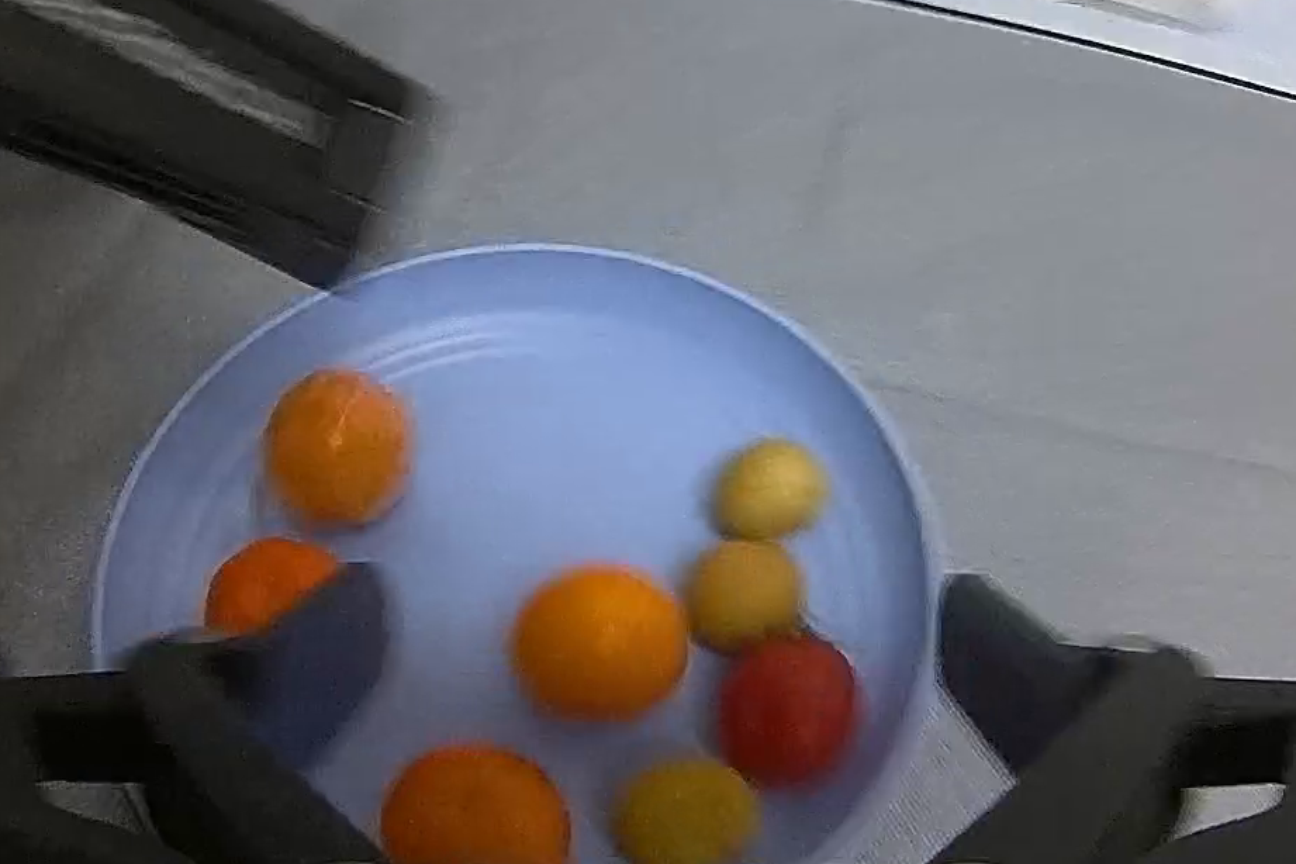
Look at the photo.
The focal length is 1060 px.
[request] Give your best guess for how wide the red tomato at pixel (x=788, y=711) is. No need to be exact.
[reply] 3 centimeters
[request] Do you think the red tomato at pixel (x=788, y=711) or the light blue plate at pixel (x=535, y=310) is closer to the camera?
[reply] the red tomato
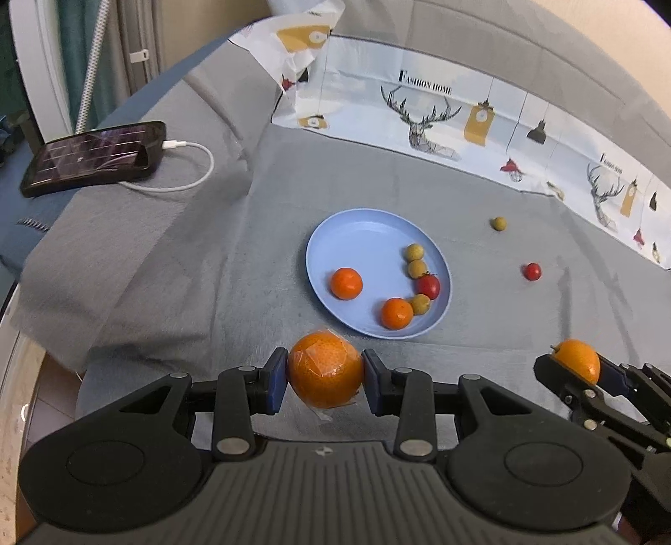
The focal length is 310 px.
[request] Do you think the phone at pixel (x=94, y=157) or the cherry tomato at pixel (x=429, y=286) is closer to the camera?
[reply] the phone
